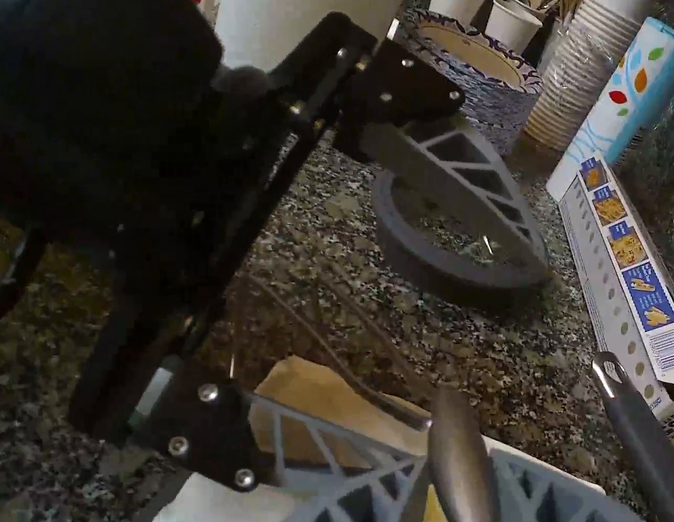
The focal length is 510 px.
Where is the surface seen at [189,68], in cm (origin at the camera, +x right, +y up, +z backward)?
(-2.9, 3.7, -10.4)

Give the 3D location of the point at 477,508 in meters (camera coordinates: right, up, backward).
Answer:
(0.026, -0.048, -0.091)

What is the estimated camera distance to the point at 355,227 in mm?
407

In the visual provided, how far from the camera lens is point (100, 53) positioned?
0.305 ft

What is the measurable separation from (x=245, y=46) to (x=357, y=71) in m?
0.333

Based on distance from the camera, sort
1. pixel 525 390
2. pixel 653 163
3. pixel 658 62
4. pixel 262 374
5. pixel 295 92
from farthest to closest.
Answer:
pixel 653 163 > pixel 658 62 > pixel 525 390 > pixel 262 374 > pixel 295 92

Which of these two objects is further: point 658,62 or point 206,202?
point 658,62

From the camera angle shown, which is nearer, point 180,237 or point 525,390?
point 180,237

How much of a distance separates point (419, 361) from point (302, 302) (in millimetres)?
82

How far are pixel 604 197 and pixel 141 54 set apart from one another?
0.443 meters

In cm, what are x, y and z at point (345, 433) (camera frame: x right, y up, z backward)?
(0.1, -4.8, -14.3)

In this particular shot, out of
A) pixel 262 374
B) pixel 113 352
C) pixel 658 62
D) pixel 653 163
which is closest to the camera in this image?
pixel 113 352

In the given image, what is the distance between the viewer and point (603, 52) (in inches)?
23.08

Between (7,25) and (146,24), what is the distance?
2.4 cm

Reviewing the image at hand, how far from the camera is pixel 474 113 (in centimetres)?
52.1

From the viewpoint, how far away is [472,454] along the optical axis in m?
0.105

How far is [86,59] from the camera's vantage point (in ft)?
0.303

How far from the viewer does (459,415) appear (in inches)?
4.51

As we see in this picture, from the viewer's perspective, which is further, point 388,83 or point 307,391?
point 307,391

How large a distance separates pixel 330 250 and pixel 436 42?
0.278 m

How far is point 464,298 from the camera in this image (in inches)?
14.36

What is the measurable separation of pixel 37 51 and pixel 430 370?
26.8cm

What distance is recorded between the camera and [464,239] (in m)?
0.394
